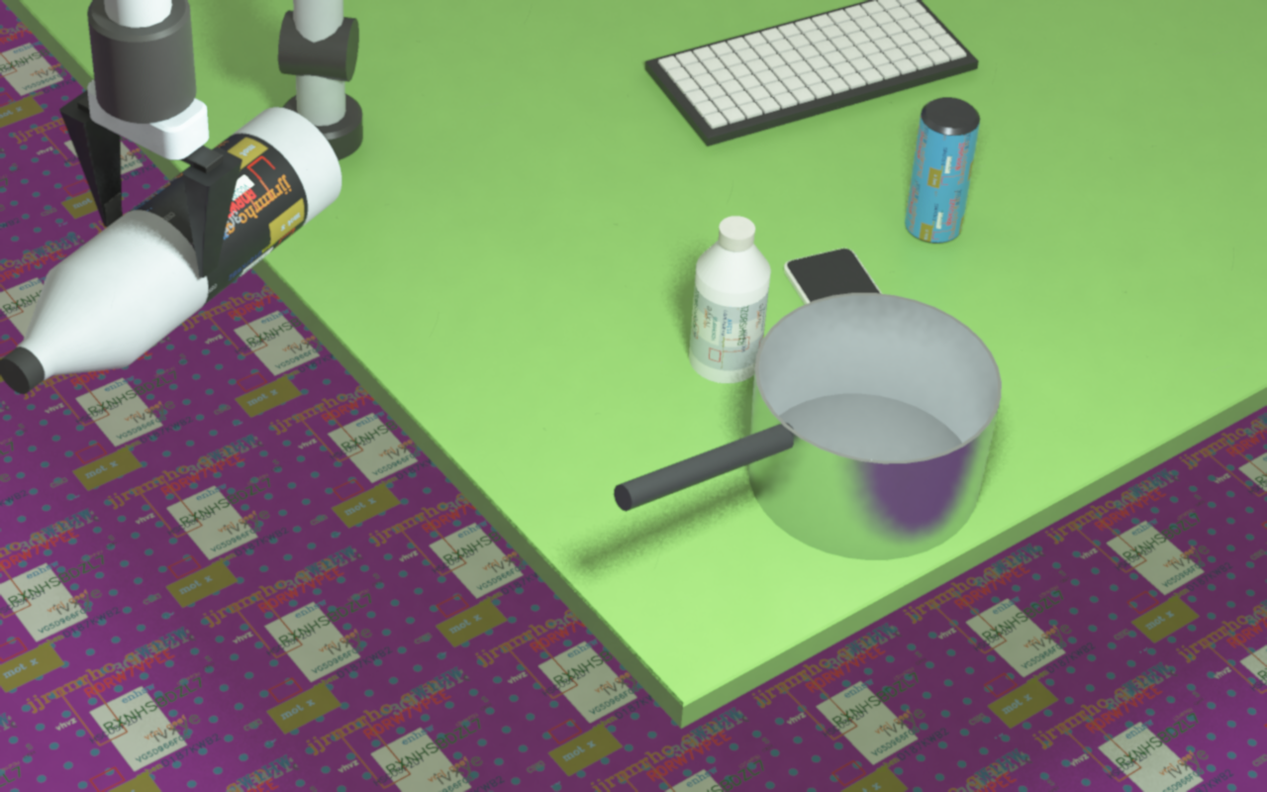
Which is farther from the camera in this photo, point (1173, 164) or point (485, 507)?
point (1173, 164)

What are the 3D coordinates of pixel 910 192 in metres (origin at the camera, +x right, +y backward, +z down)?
(0.251, -2.547, -0.185)

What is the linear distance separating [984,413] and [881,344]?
113 mm

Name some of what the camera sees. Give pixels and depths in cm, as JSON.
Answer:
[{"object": "pot", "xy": [860, 407], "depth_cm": 239.9}, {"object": "bottle", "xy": [730, 304], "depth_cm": 235.5}]

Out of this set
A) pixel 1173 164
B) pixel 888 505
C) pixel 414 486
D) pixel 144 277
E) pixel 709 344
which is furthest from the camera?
pixel 414 486

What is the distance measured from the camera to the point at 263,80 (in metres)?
2.692

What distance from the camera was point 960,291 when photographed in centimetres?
251.8

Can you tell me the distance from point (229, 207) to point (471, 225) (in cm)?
56.9

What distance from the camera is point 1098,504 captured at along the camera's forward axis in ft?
11.659

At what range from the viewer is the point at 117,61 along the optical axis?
1.904 metres

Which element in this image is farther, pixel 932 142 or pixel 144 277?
pixel 932 142

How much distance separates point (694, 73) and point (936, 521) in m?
0.629

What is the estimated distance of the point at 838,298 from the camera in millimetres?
2333

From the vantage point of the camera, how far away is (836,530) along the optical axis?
2.258 meters

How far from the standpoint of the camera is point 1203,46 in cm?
280.1

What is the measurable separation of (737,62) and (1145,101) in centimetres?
39.9

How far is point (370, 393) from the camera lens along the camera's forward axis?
7.959 ft

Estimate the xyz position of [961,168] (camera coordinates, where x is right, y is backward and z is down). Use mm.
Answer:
(293, -2502, -203)
